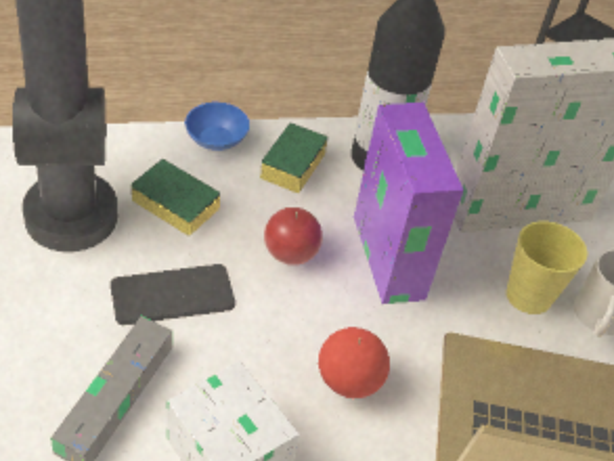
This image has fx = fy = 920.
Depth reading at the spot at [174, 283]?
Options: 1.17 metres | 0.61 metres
1.17 metres

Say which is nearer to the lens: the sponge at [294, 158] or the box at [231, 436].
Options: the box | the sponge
the box

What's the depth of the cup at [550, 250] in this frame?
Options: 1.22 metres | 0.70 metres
1.22 metres

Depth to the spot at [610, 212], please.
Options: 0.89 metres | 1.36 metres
1.36 metres

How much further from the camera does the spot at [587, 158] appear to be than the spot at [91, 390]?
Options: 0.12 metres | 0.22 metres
0.22 metres

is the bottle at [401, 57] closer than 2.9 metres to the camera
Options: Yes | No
Yes

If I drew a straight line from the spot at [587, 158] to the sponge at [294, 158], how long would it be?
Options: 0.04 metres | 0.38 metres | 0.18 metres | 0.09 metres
0.38 metres

